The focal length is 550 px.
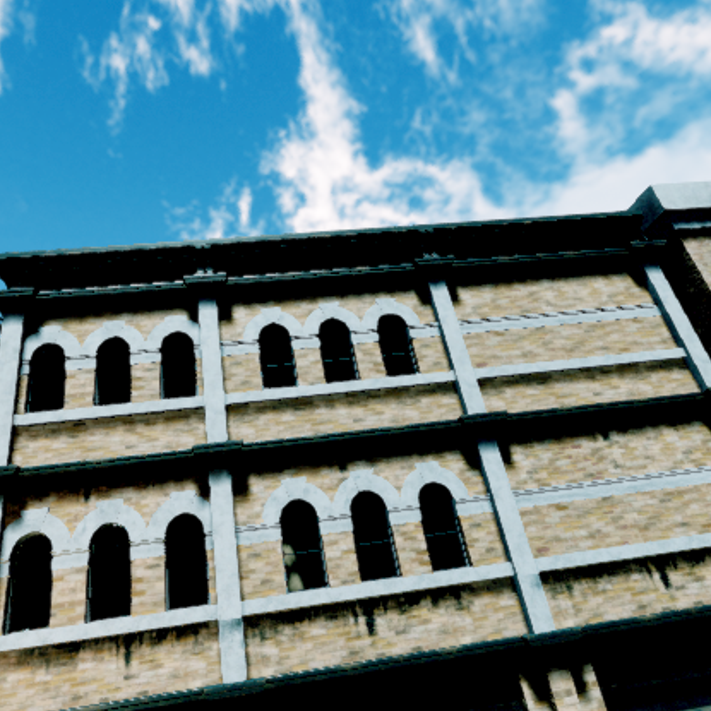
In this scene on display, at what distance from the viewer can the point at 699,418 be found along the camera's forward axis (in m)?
9.45

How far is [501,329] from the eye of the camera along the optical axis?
9.53m

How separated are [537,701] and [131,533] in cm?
546

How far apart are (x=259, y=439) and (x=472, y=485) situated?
313 cm

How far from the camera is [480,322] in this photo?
31.2 feet

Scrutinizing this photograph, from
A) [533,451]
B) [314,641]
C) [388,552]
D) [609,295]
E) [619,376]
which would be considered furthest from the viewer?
[609,295]

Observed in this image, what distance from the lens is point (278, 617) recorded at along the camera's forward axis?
7.07 meters

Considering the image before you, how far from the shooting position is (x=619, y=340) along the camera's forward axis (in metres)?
9.86

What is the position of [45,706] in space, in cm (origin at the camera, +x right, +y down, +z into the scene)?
(-361, 406, 620)

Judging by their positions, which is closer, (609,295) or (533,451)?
(533,451)

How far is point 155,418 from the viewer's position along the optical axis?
7.83 metres

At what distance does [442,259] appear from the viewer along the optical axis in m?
9.54

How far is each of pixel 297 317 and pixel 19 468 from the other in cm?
460

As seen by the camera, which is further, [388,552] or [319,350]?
[319,350]

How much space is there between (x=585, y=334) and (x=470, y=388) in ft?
8.08

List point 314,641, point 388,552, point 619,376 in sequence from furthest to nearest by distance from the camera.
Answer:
point 619,376 > point 388,552 > point 314,641

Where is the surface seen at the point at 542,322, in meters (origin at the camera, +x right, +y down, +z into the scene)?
(3.08, -0.58, 9.73)

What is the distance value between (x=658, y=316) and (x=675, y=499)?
3.20 m

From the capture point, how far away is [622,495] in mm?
8645

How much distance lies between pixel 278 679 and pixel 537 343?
631 centimetres

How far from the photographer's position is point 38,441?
739cm

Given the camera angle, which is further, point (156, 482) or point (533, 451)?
point (533, 451)

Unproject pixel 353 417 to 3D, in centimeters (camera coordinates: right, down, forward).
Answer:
(-7, 92, 841)
